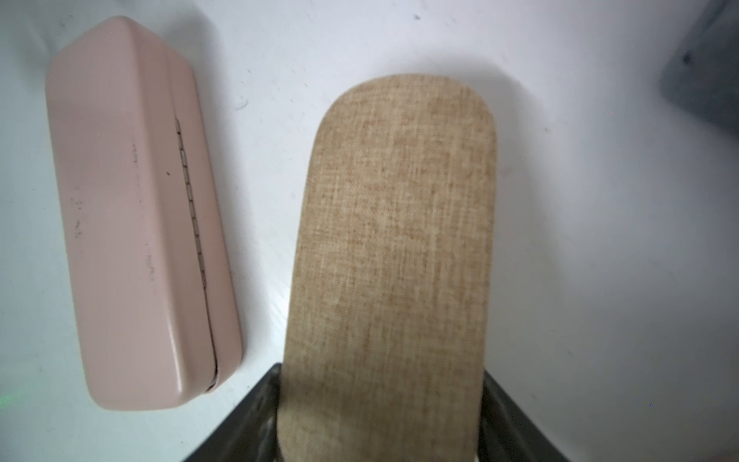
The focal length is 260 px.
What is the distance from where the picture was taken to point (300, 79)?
11.6 cm

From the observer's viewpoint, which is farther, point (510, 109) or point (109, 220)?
point (109, 220)

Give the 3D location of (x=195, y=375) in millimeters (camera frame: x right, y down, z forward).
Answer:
(-75, 59, 112)

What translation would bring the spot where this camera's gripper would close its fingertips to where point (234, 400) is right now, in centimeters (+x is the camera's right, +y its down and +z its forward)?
(-7.0, 3.2, 3.9)

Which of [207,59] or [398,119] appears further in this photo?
[207,59]

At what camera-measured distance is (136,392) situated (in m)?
0.12

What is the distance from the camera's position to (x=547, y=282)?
0.303 ft

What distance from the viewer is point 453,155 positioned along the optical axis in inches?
2.88

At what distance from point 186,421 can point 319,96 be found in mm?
172

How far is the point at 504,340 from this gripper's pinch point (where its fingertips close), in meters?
0.05

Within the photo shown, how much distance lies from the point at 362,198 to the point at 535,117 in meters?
0.07

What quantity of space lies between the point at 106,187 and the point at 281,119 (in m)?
0.09

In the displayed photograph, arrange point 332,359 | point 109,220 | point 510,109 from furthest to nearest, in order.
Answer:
point 109,220 > point 510,109 > point 332,359

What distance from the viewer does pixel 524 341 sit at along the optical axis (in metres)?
0.10

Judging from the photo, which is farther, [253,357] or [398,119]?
[253,357]

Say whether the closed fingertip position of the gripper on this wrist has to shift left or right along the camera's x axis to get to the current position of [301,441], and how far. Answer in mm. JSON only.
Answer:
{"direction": "left", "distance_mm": 19}

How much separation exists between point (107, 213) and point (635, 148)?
210mm

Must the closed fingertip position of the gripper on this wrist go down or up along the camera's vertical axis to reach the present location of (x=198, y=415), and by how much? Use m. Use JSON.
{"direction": "down", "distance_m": 0.042}

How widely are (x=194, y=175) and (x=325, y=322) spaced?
99 millimetres

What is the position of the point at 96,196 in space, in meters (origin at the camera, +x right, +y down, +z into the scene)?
(-0.127, -0.014, 0.120)

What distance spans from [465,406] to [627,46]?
11.7 centimetres

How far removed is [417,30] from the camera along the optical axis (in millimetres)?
102

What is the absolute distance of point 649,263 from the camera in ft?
0.28

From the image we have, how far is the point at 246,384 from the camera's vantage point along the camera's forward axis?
0.432ft

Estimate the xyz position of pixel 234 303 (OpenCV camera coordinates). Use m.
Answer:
(-0.068, 0.034, 0.129)

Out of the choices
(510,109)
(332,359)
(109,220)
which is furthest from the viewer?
(109,220)

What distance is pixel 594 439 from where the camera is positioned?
0.09m
